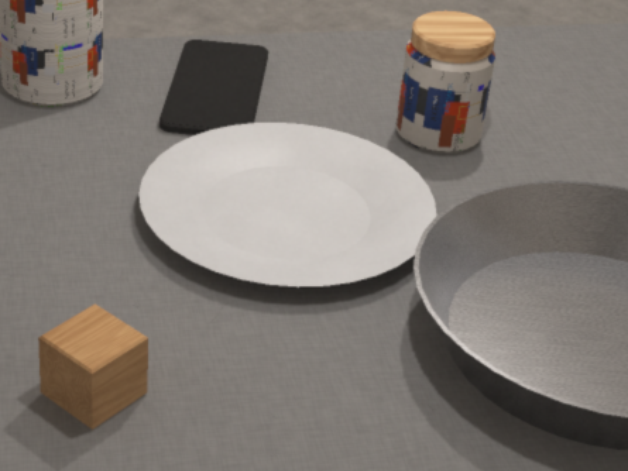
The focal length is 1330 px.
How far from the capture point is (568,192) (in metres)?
0.929

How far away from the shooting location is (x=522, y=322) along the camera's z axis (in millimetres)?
863

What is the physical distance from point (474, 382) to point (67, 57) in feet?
1.391

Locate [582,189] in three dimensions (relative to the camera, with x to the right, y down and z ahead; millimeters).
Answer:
(183, -32, 930)

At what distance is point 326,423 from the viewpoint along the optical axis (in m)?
0.775

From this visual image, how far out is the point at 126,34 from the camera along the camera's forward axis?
9.562 ft

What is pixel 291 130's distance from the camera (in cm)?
101.8

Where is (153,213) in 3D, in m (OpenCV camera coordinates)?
(-0.110, -0.015, 0.909)

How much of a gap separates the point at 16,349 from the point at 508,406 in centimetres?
29.6

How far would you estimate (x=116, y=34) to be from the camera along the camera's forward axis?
9.550 ft

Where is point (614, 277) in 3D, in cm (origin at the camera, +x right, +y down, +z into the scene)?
(20.1, 2.8, 91.3)

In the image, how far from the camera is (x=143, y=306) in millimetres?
848

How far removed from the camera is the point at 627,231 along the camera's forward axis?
928mm

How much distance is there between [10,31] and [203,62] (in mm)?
174

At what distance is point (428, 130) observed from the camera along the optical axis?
1.020 metres
